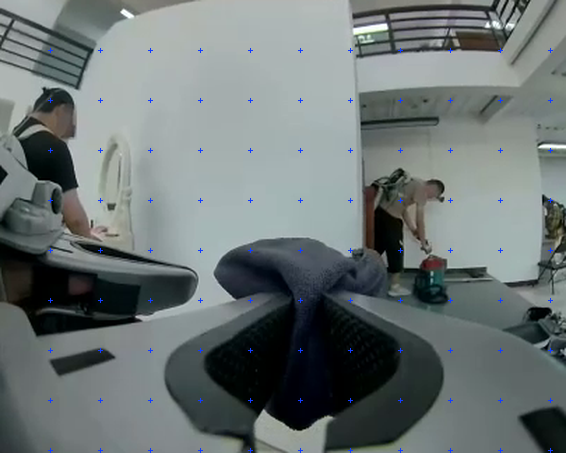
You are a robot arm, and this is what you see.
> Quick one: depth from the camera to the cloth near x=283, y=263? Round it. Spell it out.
twelve centimetres
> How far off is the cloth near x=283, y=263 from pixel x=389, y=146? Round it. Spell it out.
three hundred forty-nine centimetres
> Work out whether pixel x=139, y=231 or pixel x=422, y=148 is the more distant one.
pixel x=422, y=148
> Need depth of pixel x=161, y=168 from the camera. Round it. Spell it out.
one hundred seven centimetres
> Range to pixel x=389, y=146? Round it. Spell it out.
two hundred ninety centimetres
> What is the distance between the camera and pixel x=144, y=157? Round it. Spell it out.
one hundred fourteen centimetres
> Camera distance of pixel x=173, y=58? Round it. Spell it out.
ninety-nine centimetres
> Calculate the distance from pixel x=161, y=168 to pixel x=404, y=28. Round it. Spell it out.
three hundred seven centimetres
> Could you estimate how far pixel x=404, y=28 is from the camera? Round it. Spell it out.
one hundred sixty-four centimetres
